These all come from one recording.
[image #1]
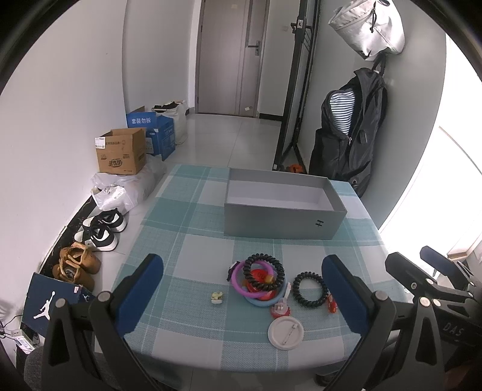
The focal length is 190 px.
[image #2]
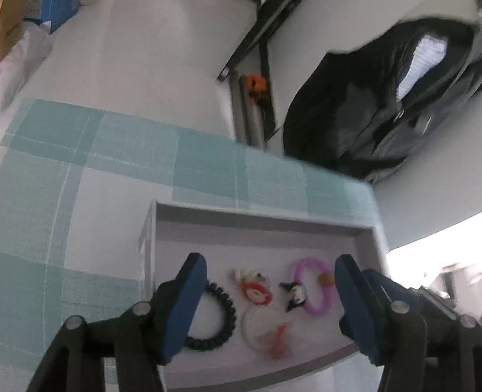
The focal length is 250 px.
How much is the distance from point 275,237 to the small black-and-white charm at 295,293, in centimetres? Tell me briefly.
Close to 4.7 centimetres.
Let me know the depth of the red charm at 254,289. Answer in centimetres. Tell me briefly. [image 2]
About 17.5 centimetres.
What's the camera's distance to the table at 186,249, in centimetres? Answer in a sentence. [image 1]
The depth is 24.8 centimetres.
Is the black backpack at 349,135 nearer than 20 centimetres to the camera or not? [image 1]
nope
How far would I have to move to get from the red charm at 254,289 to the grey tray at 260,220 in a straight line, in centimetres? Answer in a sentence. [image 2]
It's about 5.9 centimetres.
